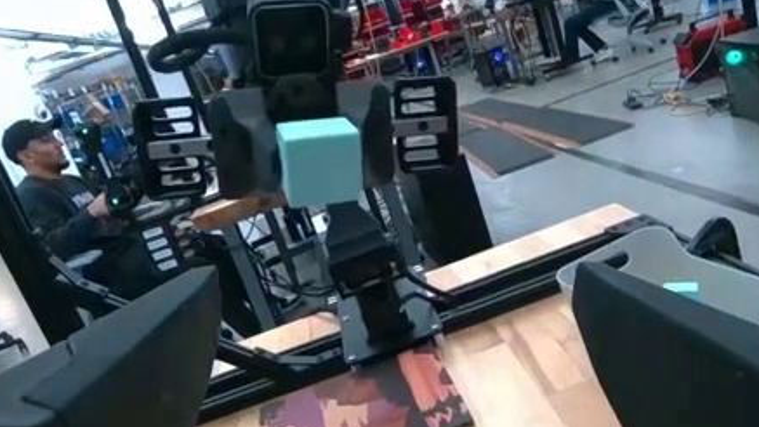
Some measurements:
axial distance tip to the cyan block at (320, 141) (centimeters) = 13.3
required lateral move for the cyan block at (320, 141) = left
